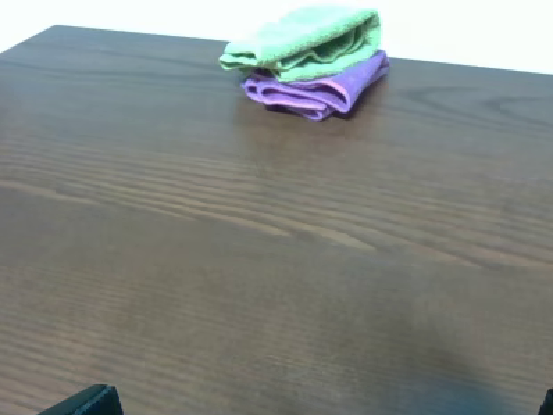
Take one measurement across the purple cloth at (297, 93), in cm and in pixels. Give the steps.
Actual size: about 12.7 cm
Edge pixels: (254, 101), (373, 81)
Size in pixels = sqrt((373 - 254)^2 + (101 - 81)^2) = 121 px
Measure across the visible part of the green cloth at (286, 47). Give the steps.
Actual size: about 17.1 cm
Edge pixels: (219, 62), (380, 27)
Size in pixels = sqrt((380 - 219)^2 + (62 - 27)^2) = 165 px
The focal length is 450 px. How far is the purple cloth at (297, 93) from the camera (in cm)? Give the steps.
Distance = focal length * actual size / size in pixels = 450 * 12.7 / 121 = 47.2 cm
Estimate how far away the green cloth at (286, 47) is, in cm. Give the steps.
Distance = focal length * actual size / size in pixels = 450 * 17.1 / 165 = 46.6 cm
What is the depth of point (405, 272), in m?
0.310
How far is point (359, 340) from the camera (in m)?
0.271
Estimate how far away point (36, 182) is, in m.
0.378
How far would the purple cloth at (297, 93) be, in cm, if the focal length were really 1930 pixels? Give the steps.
Distance = focal length * actual size / size in pixels = 1930 * 12.7 / 121 = 202.6 cm
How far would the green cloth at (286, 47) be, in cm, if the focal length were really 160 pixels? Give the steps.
Distance = focal length * actual size / size in pixels = 160 * 17.1 / 165 = 16.6 cm
